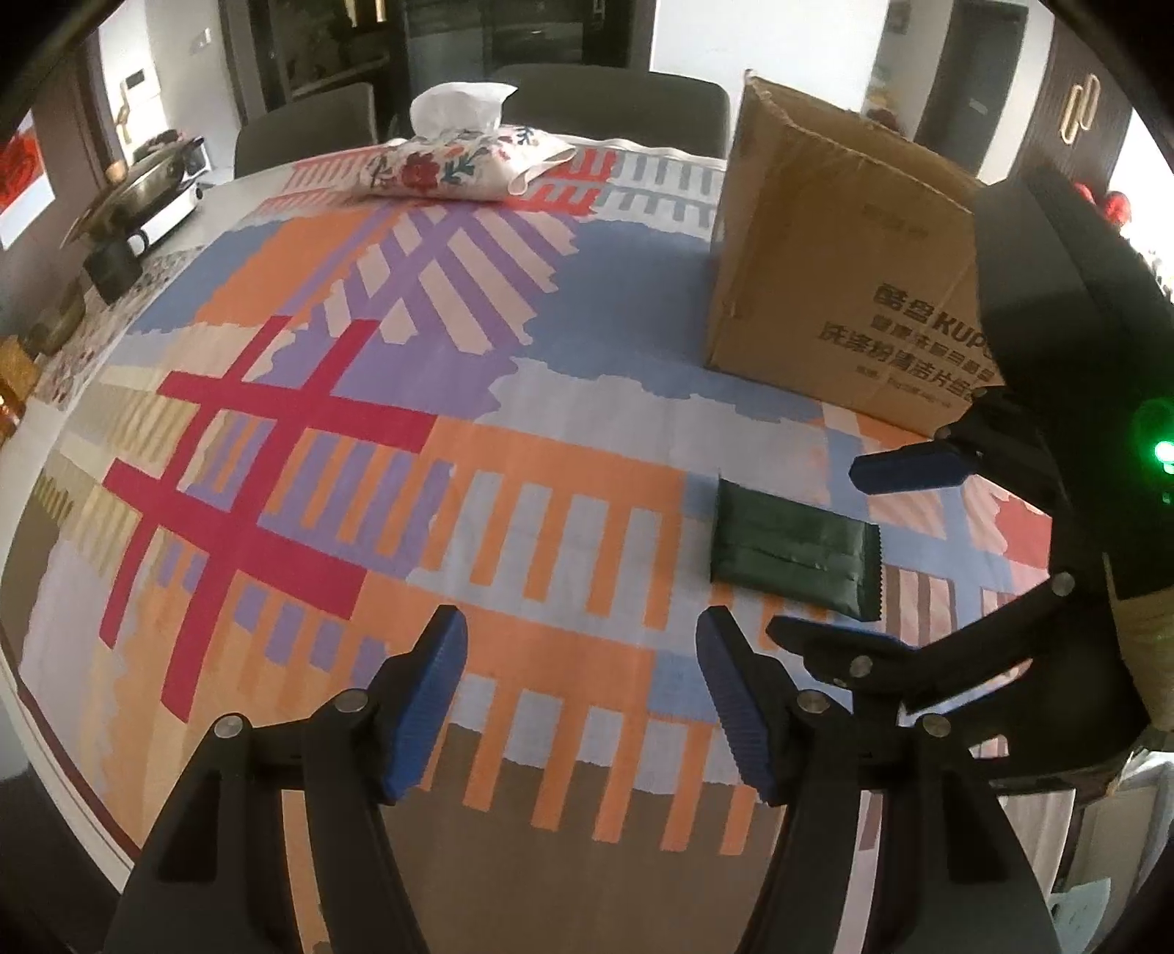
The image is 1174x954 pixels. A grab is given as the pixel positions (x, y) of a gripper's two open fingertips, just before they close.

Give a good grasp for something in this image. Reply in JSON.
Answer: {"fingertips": [[795, 628], [800, 489]]}

